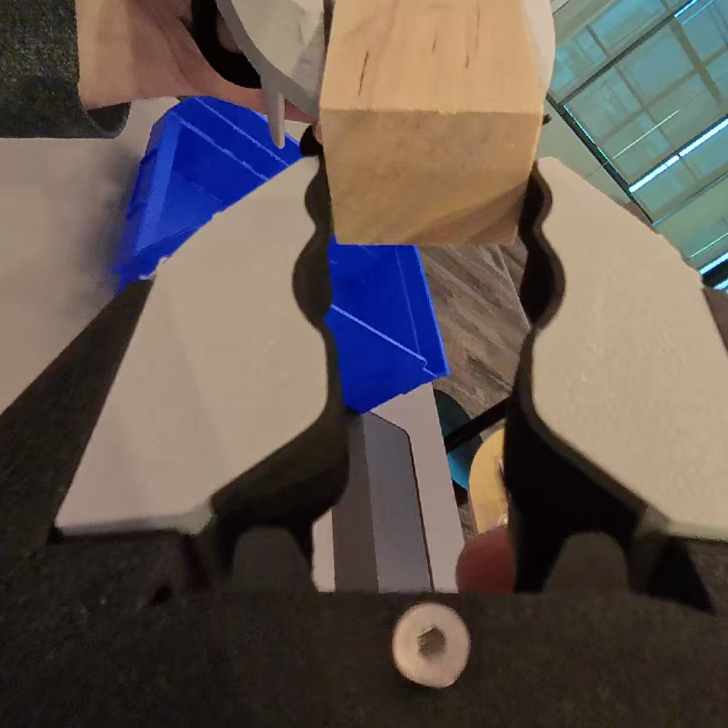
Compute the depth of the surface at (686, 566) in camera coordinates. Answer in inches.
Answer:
Somewhere near 2.5 inches.
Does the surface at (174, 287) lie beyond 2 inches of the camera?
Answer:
Yes
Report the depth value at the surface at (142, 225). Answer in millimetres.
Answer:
460 millimetres.
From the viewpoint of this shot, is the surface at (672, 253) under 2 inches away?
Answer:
No
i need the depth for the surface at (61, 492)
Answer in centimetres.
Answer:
7.2 centimetres.
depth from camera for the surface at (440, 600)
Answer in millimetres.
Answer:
Looks like 58 millimetres.
